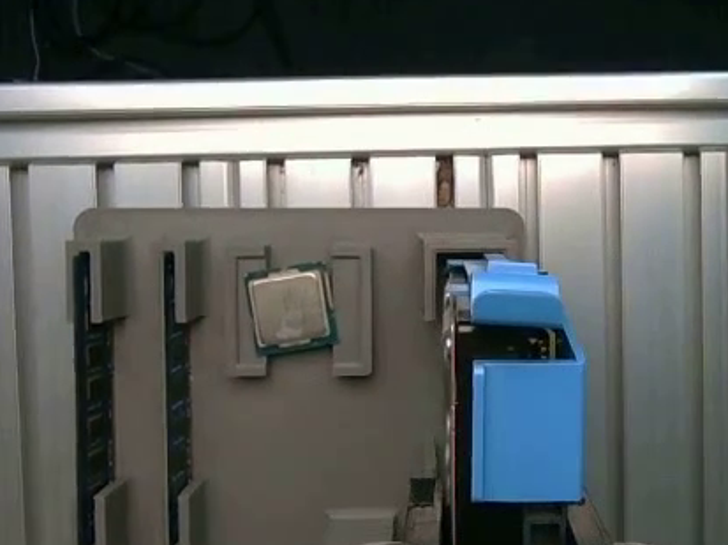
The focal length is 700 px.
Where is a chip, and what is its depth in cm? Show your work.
Location: (289, 300)
Opposite edges: (285, 269), (299, 350)
Span in the image = sqrt((299 - 285)^2 + (350 - 269)^2) = 82 px
Actual span ≈ 3.7 cm
Distance from the camera = focal length * actual span / span in the image = 700 * 3.7 / 82 = 31.6 cm
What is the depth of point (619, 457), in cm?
34.1
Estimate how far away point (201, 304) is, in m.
0.319
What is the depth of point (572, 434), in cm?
11.9
